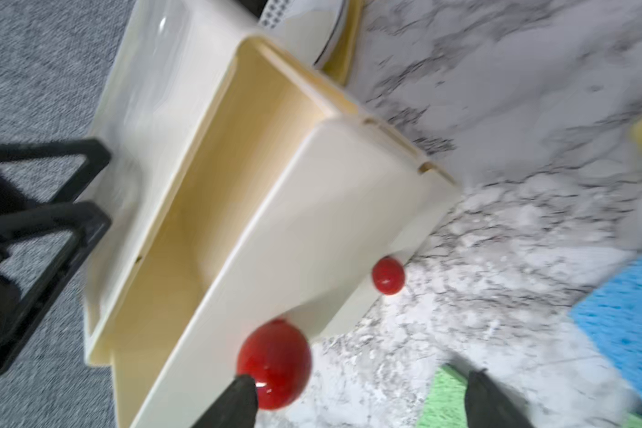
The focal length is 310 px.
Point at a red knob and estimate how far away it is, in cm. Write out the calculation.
Position in the image: (273, 354)
Opposite edges: (255, 330), (298, 396)
Span in pixels = sqrt((298 - 255)^2 + (396 - 330)^2) = 79 px
Actual span: about 2.9 cm
Depth = focal length * actual span / span in pixels = 310 * 2.9 / 79 = 11.4 cm
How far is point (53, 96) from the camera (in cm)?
51.7
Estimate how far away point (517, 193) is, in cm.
25.8
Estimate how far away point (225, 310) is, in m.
0.111
